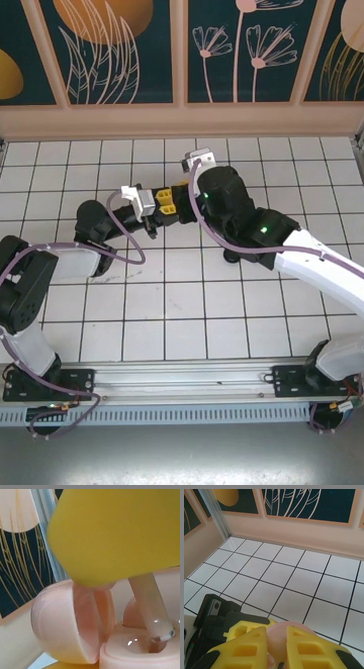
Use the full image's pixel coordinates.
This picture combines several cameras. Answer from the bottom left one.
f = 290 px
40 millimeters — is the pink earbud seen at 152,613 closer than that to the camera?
No.
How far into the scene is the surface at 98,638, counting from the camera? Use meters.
About 0.073 meters.
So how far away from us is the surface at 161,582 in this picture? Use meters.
About 0.730 meters.
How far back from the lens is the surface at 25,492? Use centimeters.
About 75.5 centimeters.
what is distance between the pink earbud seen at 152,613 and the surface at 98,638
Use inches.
About 0.6 inches.
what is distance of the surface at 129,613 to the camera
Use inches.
About 3.2 inches.
